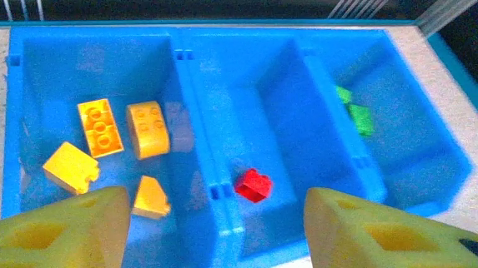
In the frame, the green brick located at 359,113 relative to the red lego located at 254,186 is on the right.
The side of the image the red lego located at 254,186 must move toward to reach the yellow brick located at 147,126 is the left.
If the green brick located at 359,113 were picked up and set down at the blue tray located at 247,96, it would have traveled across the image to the left.
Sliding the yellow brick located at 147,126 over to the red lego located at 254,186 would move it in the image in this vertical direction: down.
